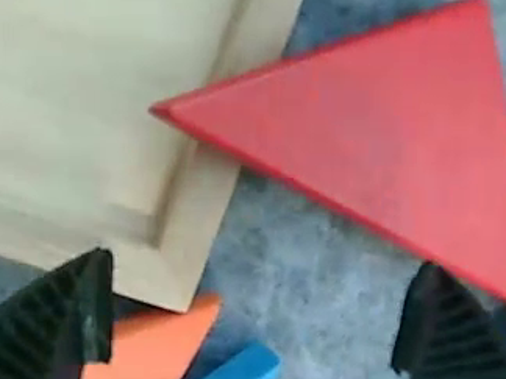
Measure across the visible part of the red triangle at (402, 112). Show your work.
Real size ~ 4.5 cm
Opposite edges: (348, 216), (461, 2)
Apparent size = sqrt((461 - 348)**2 + (216 - 2)**2) = 242 px
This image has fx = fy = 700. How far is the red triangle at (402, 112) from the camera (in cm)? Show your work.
Distance from the camera = focal length * real size / apparent size = 700 * 4.5 / 242 = 13.0 cm
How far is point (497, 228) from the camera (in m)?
0.135
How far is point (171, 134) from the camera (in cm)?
13.3
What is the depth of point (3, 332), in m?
0.097
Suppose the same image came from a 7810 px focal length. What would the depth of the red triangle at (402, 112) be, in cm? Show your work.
Distance from the camera = focal length * real size / apparent size = 7810 * 4.5 / 242 = 145.2 cm
